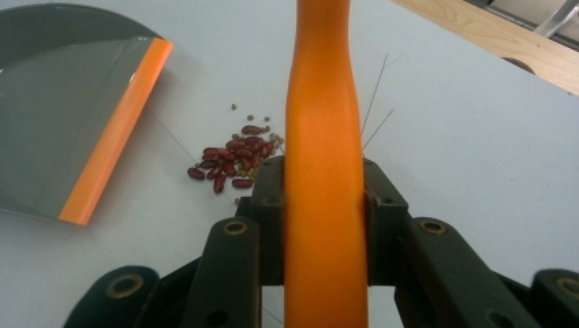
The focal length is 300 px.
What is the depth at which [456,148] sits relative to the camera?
25.1 centimetres

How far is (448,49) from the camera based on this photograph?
31.1 centimetres

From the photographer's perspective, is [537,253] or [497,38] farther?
[497,38]

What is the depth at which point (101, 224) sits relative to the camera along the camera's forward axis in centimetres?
22.0

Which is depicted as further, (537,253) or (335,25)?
(537,253)

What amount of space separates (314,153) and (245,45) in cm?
26.6

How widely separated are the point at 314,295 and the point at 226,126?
0.211 metres

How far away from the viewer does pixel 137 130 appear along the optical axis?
0.866ft

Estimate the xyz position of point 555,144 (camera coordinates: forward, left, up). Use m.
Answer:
(0.251, -0.226, 0.017)

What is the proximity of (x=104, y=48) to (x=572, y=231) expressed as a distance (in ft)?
1.338

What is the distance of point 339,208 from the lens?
0.081m

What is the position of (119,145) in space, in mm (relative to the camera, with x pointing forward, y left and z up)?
(226, 130, 14)

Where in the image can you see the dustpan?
(75, 116)

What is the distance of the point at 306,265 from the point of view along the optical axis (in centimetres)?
7.7

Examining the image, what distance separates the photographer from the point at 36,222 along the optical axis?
0.729 feet

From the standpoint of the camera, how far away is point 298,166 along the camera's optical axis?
0.284 ft

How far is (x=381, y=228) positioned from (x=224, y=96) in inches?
9.33

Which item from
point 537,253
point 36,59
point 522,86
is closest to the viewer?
point 537,253

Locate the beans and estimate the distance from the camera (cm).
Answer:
(234, 159), 24.2 cm
